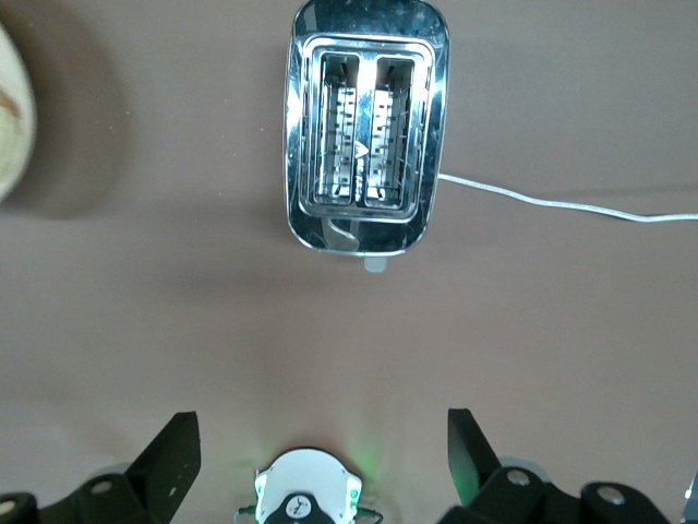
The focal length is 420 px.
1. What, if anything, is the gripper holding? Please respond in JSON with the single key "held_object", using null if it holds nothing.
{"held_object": null}
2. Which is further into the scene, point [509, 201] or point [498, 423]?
point [498, 423]
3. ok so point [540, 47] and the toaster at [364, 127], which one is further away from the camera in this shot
point [540, 47]
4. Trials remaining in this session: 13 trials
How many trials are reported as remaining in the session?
There are 13 trials remaining in the session.
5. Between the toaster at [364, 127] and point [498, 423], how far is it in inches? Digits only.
21.8
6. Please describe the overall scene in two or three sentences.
A shiny, chrome-coloured toaster with two empty slots stands on a plain beige surface, with a white cord extending to the right. Part of a pale, rounded object is visible at the left edge. Two black gripper fingers and a white, rounded device with green lights appear along the bottom of the view.
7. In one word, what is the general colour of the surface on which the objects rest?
Beige
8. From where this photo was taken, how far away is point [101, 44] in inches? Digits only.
21.7
